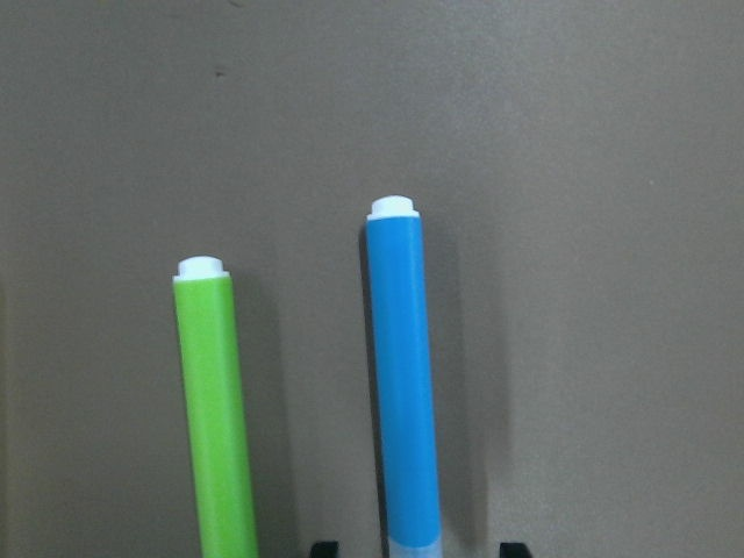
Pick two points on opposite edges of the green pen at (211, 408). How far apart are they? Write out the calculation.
Actual size ≈ 1.6 cm
Endpoints: (186, 411), (242, 405)
Size in the image = sqrt((242 - 186)^2 + (411 - 405)^2) = 56 px
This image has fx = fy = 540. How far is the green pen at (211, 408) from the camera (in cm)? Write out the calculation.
Depth = focal length * actual size / size in the image = 540 * 1.6 / 56 = 15.4 cm
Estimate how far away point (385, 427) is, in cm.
15.5
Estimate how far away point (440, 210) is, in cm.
16.6
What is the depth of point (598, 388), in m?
0.17
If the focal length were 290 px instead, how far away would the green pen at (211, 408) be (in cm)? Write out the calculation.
Depth = focal length * actual size / size in the image = 290 * 1.6 / 56 = 8.3 cm
